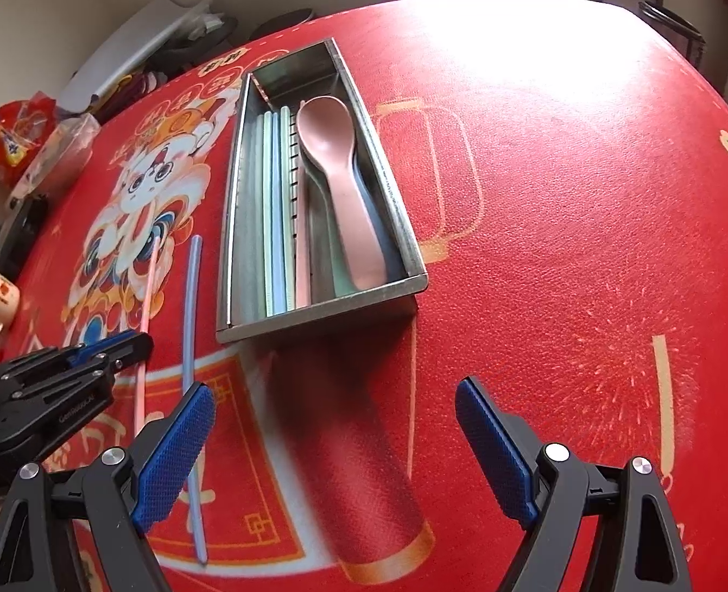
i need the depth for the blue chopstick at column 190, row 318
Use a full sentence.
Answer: The distance from the camera to the blue chopstick at column 190, row 318 is 19.6 centimetres.
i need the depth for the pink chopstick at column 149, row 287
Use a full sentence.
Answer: The distance from the camera to the pink chopstick at column 149, row 287 is 22.9 centimetres.
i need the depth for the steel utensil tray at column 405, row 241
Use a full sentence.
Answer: The distance from the camera to the steel utensil tray at column 405, row 241 is 13.7 centimetres.
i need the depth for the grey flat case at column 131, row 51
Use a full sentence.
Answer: The distance from the camera to the grey flat case at column 131, row 51 is 62.9 centimetres.
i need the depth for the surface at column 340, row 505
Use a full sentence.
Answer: The distance from the camera to the surface at column 340, row 505 is 13.4 centimetres.
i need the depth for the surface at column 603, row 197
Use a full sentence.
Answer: The distance from the camera to the surface at column 603, row 197 is 16.1 centimetres.
